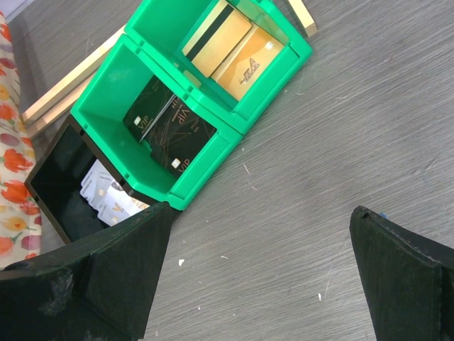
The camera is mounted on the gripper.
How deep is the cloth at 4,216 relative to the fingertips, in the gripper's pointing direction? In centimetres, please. 11.9 cm
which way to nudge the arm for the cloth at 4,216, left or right left
